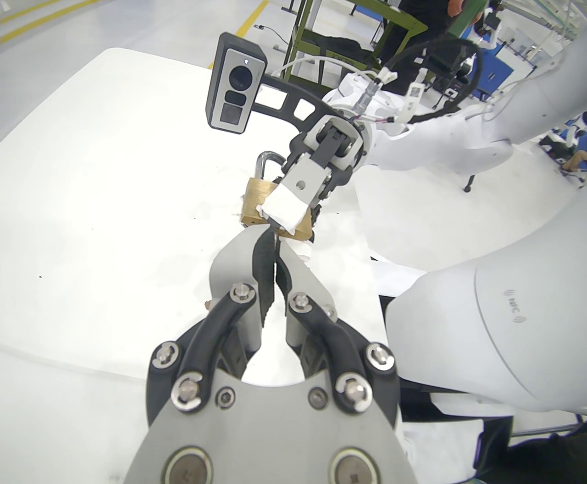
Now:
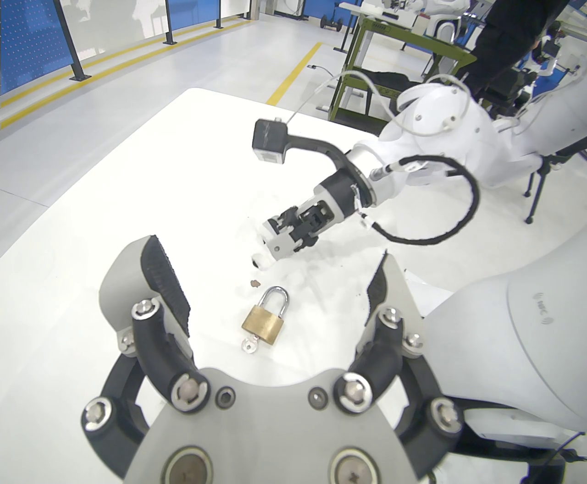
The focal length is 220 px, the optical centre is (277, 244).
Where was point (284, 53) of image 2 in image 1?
[227, 10]
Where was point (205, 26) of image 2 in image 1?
out of view
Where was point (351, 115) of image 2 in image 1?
[303, 84]
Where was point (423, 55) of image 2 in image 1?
[371, 21]
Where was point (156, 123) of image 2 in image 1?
[62, 95]
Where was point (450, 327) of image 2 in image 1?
[417, 318]
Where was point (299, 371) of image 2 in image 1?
hidden
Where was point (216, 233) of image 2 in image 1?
[153, 243]
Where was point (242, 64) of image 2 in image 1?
[180, 20]
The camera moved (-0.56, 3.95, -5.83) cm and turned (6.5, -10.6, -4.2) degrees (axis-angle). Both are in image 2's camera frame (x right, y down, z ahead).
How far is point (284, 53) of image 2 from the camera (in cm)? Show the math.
Same point in image 1: (227, 10)
Lens distortion: too large to triangulate
Estimated depth ≈ 307.5 cm
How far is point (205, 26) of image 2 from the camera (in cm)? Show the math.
Same point in image 1: out of view, so can't triangulate
Estimated depth ≈ 327.3 cm
